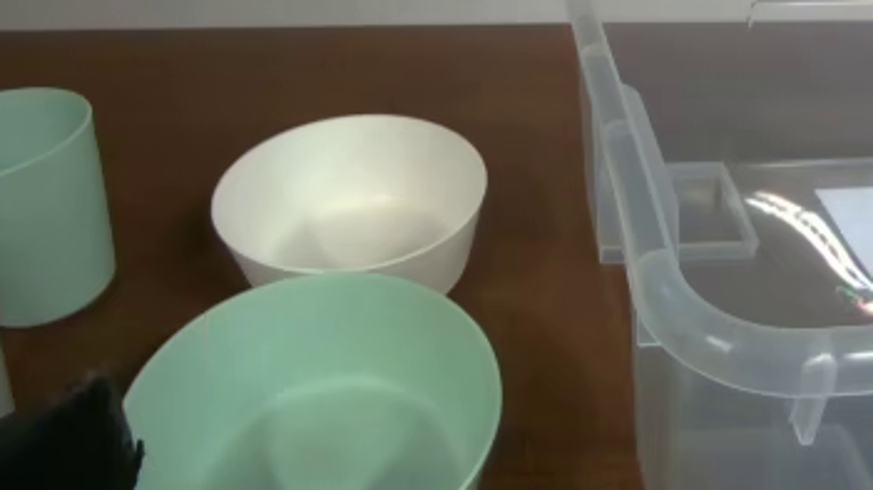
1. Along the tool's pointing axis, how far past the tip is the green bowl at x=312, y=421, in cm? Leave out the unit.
14.9
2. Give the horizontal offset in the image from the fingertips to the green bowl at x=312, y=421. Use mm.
left by 79
